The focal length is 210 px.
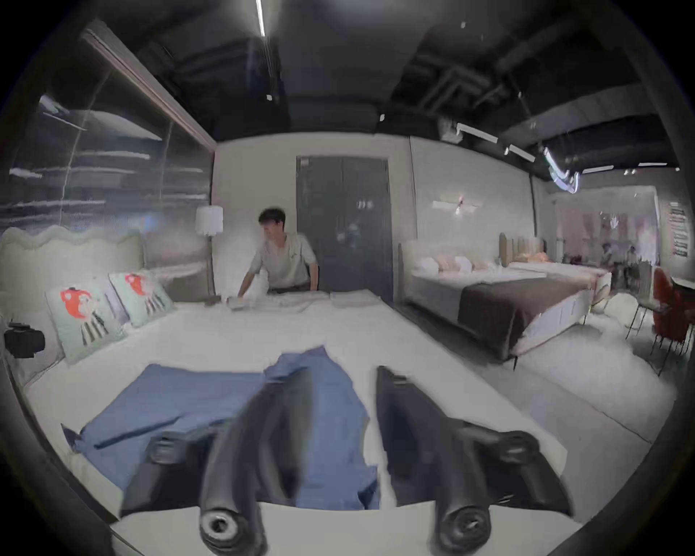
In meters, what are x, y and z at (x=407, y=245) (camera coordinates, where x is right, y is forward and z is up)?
(0.897, 2.980, 0.509)

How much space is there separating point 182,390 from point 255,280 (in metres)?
2.626

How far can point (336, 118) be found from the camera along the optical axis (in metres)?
2.423

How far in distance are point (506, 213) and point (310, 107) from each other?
421.8cm

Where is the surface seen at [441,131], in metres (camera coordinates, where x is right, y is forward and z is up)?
(1.766, 2.952, 2.768)

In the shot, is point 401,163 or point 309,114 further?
point 401,163

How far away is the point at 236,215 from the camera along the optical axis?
271.0 cm

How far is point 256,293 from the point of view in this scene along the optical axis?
284.1cm

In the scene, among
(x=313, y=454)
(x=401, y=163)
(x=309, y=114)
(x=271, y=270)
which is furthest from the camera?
(x=401, y=163)

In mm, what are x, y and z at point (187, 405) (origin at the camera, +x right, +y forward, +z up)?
(-378, 326, -299)

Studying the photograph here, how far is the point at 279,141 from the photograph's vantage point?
8.737ft

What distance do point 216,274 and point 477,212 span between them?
15.310 feet

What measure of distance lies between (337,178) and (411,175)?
4.076ft

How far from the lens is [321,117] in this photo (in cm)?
236.8

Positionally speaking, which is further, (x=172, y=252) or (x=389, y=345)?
(x=172, y=252)

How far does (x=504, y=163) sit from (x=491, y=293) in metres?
4.118

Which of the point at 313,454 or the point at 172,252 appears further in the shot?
the point at 172,252

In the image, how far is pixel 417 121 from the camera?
2.951 m

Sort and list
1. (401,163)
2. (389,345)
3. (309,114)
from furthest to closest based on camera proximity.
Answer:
(401,163)
(309,114)
(389,345)

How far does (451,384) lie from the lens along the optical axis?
437mm

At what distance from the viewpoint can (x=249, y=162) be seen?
2.640 metres

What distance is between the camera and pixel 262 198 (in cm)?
275.1

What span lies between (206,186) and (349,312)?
9.825ft
